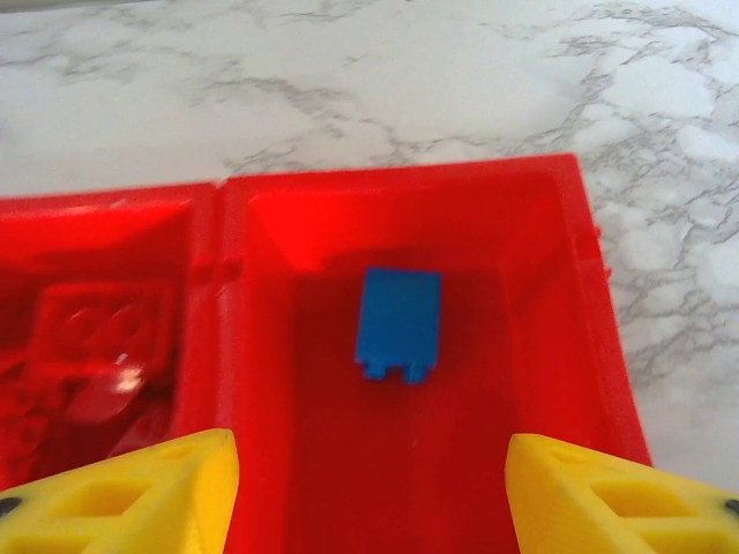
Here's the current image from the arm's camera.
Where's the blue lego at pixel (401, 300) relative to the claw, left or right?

right

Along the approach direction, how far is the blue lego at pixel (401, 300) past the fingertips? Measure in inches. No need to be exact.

roughly 4 inches

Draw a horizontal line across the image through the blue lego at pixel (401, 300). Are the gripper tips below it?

yes

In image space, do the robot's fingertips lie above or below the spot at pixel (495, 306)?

below

